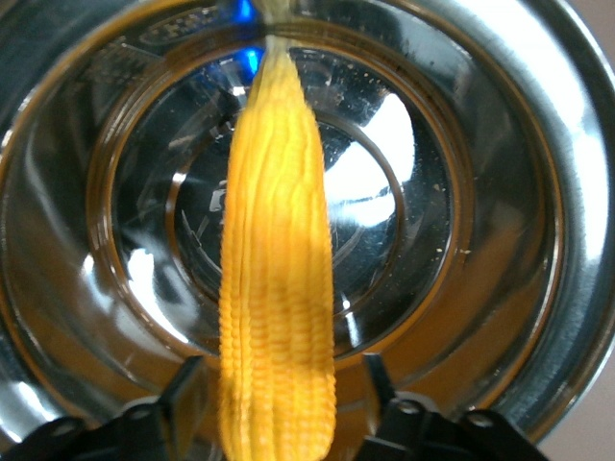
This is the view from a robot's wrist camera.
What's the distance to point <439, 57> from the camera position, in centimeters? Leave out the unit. 16.6
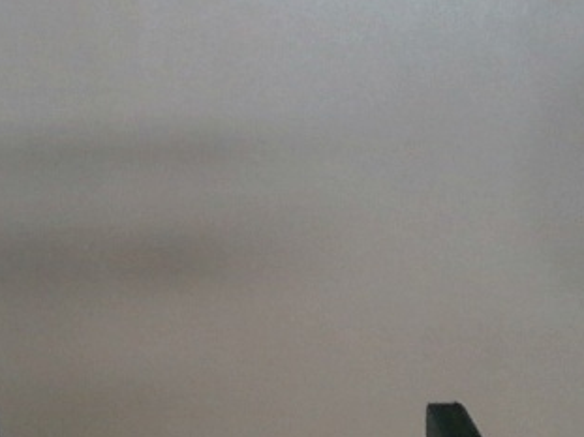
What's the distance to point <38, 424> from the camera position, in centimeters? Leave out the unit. 66.0
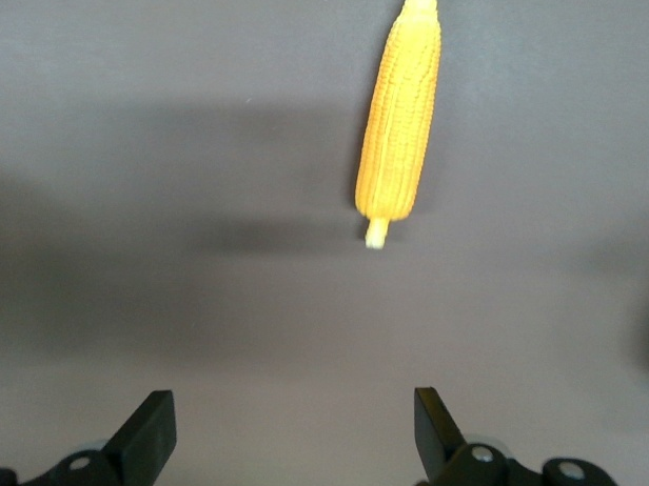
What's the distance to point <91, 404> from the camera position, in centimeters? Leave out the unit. 48.8
